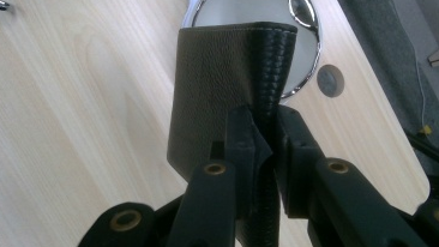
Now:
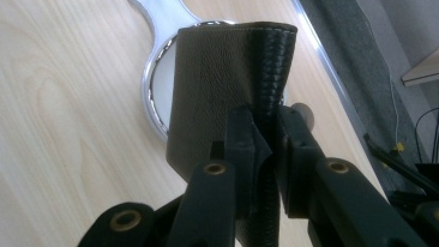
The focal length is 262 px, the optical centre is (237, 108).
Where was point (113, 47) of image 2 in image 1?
[151, 7]
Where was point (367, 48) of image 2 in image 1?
[391, 28]
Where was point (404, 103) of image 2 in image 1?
[431, 85]
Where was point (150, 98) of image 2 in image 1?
hidden
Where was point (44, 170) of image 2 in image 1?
[95, 120]
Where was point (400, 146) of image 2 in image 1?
[427, 129]
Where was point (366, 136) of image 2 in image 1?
hidden
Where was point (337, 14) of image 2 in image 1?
out of view
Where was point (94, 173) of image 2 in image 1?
[138, 124]
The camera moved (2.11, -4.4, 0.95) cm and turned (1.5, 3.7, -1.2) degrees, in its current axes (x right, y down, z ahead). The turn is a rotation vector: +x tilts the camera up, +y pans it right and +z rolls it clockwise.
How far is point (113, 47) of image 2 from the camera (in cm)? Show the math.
In image 1: (151, 7)
Lens distortion: small
Without the rotation = (151, 7) rotated by (-1.5, -3.7, 1.2) degrees = (135, 11)
Disparity in y = 11 - 47 = -36 px
Pixels from centre = 11 - 108 = -97 px
Depth = (focal length * move down - pixels from centre * move ahead) / disparity = (262 * (-4.4) - (-97) * 0.95) / (-36) = (-1152.8 - (-92.15)) / (-36) = -1060.65 / (-36) = 29.5 cm
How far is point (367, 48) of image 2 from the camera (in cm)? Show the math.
In image 1: (391, 28)
Lens distortion: small
Without the rotation = (391, 28) rotated by (-1.5, -3.7, 1.2) degrees = (370, 41)
Disparity in y = 41 - 48 = -7 px, too small to triangulate
Depth ~ 152.7 cm
